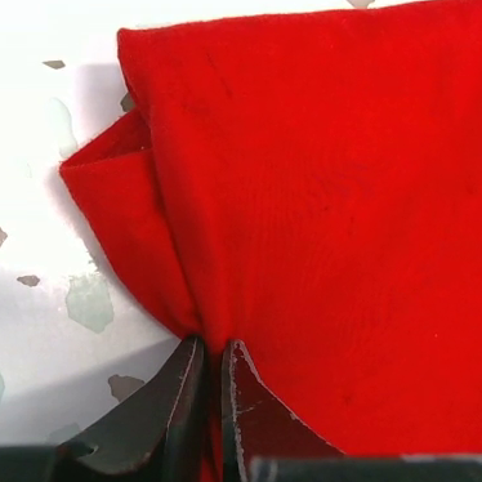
The red cloth at [352, 191] is located 2.9 inches from the end effector's fingertips.
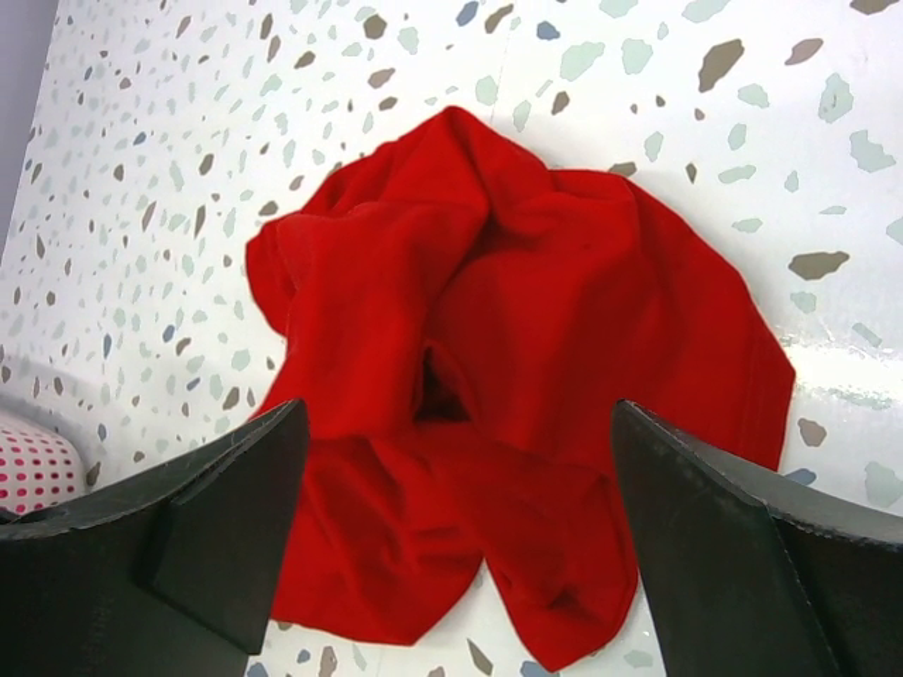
The red cloth at [469, 299] is located 2.8 inches from the end effector's fingertips.
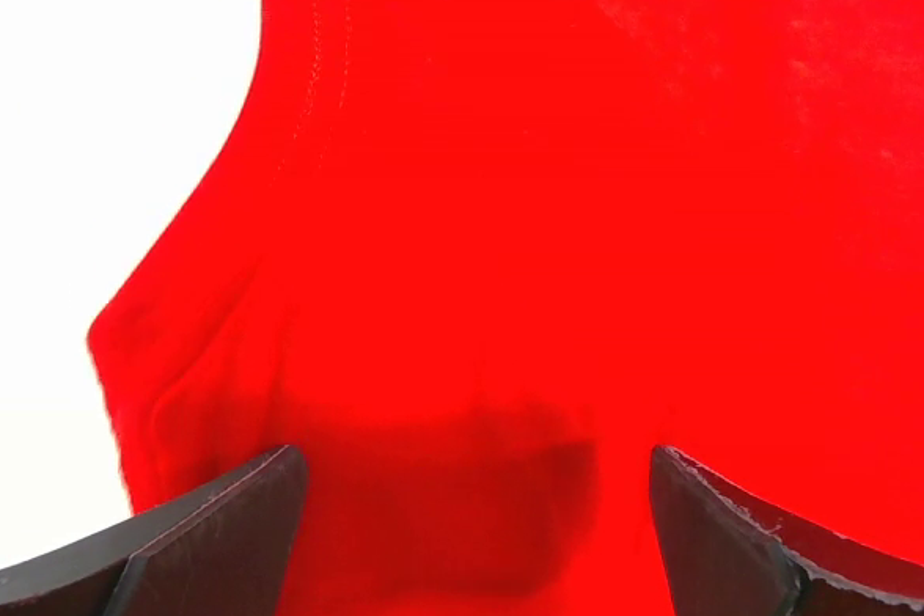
The red cloth at [517, 231] is located 2.3 inches from the end effector's fingertips.
